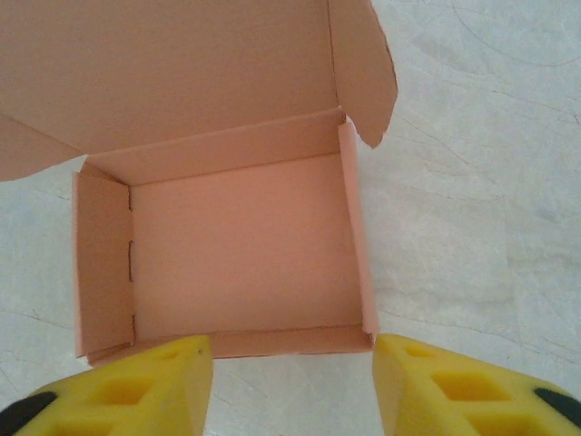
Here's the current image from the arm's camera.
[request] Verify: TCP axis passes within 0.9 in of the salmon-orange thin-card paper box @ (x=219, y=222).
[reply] Nope
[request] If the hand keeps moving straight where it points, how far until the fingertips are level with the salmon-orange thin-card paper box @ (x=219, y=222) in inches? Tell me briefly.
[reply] About 5 in, forward only.
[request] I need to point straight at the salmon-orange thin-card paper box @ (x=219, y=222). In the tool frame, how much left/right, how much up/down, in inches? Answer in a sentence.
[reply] Go 2 in left and 1 in down.
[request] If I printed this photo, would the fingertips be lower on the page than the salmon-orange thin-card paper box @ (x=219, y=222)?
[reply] Yep.
